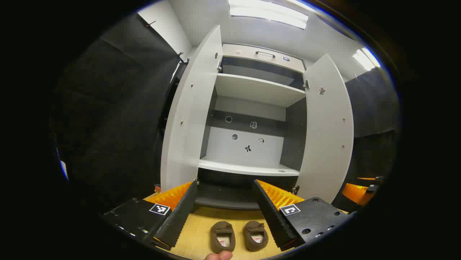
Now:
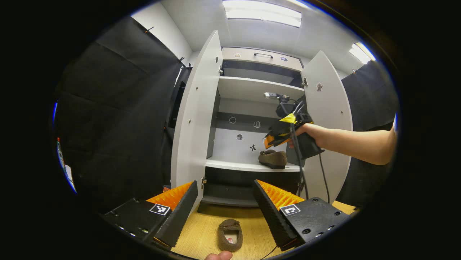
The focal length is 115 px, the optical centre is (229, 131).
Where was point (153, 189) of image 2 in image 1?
[144, 189]
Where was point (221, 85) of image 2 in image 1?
[219, 82]
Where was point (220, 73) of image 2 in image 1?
[219, 70]
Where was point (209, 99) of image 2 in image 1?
[205, 98]
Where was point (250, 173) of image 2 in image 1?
[243, 176]
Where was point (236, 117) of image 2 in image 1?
[232, 116]
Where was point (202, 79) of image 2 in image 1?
[198, 76]
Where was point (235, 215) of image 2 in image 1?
[226, 217]
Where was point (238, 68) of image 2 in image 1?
[238, 65]
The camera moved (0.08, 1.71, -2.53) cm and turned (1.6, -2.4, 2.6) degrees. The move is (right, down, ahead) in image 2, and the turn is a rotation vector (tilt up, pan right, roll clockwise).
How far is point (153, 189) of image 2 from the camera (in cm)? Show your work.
In image 1: (144, 189)
Lens distortion: too large to triangulate
Depth ≈ 76.2 cm
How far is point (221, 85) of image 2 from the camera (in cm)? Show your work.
In image 1: (219, 82)
Lens distortion: too large to triangulate
Depth ≈ 62.9 cm
